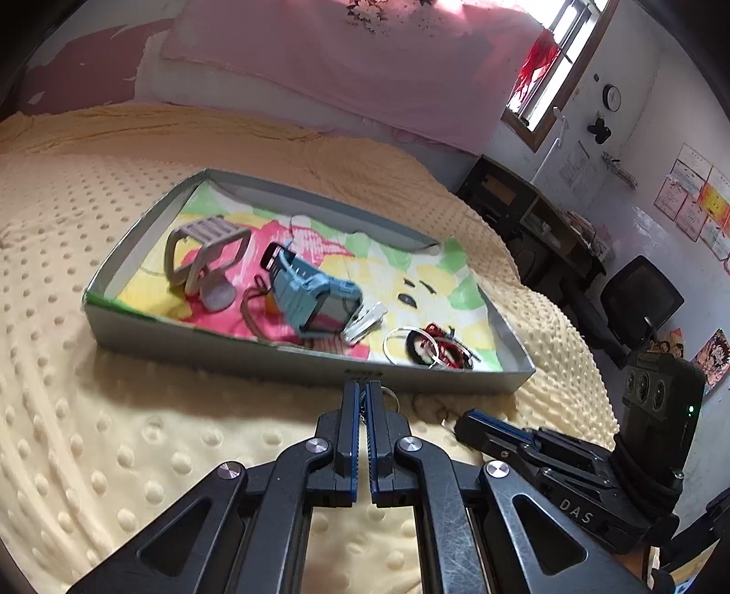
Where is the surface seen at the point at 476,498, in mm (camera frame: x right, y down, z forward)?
(32, 51, 62)

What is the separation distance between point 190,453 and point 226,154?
25.60 inches

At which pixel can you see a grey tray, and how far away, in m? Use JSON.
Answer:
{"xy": [291, 354], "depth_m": 0.135}

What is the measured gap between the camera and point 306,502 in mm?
60

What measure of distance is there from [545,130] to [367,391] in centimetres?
161.2

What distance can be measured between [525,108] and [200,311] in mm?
1623

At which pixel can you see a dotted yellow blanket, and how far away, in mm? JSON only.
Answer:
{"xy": [137, 433], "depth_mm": 92}

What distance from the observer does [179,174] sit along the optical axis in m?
0.273

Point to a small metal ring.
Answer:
(392,395)

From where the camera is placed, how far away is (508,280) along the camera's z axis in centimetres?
54.6

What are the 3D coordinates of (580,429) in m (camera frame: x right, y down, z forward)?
(0.282, 0.142, 0.258)

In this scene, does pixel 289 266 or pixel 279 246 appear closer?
pixel 289 266

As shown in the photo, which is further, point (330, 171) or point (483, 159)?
point (483, 159)

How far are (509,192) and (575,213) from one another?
0.853m

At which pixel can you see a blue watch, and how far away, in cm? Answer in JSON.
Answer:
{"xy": [314, 292], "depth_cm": 15.9}

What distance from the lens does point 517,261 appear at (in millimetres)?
968

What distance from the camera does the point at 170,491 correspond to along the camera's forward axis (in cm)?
8.3

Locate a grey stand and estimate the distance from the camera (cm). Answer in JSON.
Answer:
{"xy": [205, 255], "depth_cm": 13.6}

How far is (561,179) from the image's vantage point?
121.4 cm

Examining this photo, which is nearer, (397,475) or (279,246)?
(397,475)

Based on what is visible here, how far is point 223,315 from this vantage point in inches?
6.63

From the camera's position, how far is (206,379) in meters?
0.132
